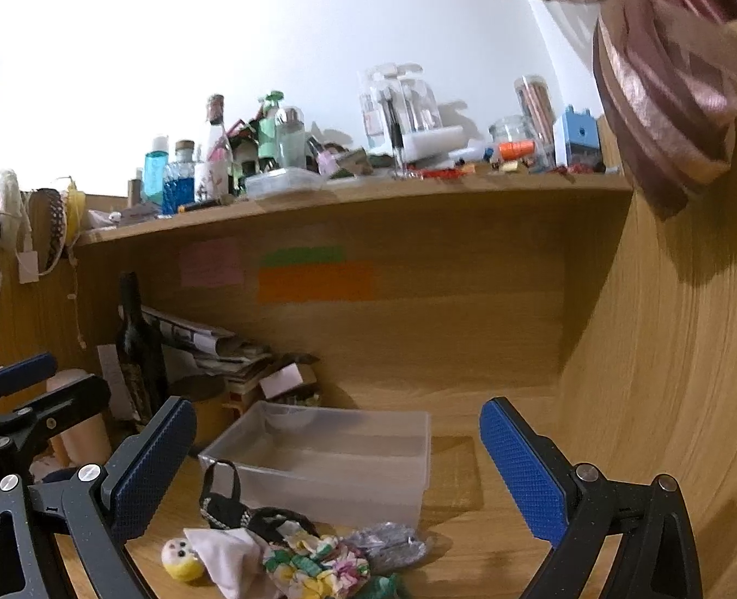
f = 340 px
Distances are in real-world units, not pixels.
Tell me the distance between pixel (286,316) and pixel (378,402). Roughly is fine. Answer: 22 cm
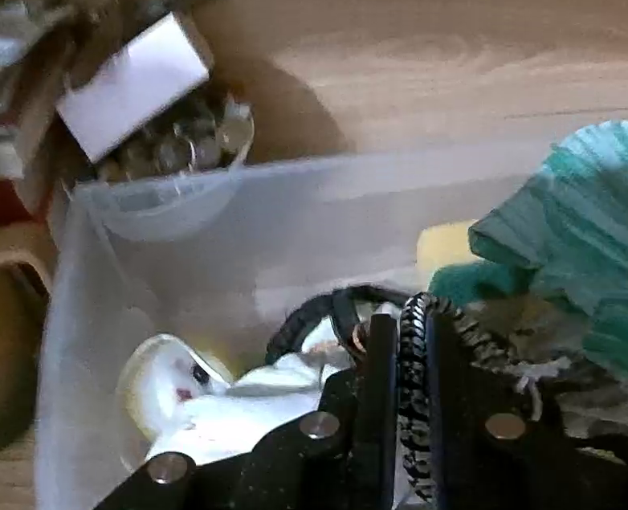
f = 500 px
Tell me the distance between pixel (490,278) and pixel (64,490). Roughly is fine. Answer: 15 cm
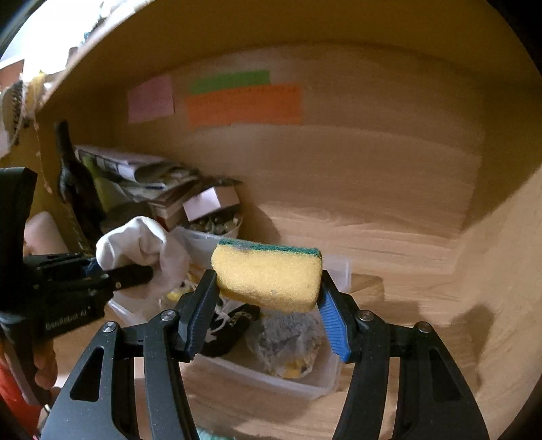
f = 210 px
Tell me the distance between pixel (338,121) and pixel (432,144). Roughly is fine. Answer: 15 cm
